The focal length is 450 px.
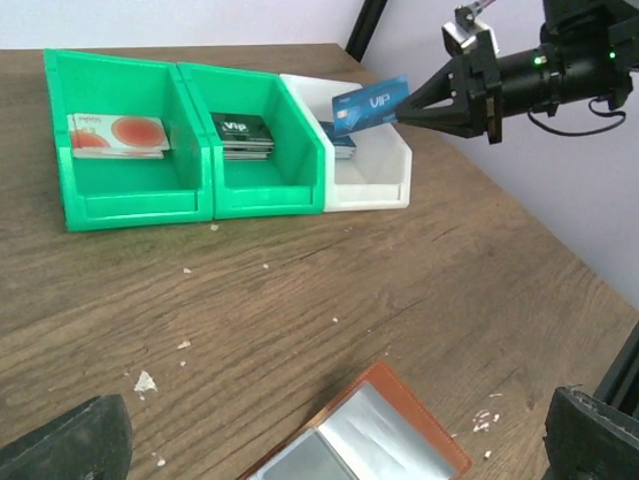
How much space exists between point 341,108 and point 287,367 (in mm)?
282

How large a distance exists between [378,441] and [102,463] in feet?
0.91

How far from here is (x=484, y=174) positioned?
0.74 meters

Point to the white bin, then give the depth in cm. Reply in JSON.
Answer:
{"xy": [368, 190], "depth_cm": 51.5}

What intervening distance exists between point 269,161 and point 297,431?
1.061 ft

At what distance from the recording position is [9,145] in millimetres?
439

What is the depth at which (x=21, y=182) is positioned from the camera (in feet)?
1.36

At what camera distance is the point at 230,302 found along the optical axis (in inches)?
15.87

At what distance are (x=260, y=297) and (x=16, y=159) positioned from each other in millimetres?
263

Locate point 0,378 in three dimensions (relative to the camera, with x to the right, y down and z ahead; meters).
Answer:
(-0.213, 0.092, 0.302)

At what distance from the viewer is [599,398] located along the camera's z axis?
479 mm

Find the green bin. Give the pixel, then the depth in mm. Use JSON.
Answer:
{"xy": [256, 196], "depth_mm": 445}

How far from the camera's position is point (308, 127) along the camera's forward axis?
49.3cm

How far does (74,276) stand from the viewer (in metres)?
0.37

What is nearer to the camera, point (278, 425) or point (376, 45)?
point (278, 425)

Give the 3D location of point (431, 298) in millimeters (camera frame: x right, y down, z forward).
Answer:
(125, 65, 495)

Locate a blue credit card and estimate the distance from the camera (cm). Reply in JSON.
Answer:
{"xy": [369, 105], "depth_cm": 48.5}

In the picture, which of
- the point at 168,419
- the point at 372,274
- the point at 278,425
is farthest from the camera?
the point at 372,274

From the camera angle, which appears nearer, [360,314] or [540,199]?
[360,314]

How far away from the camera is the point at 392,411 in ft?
1.06
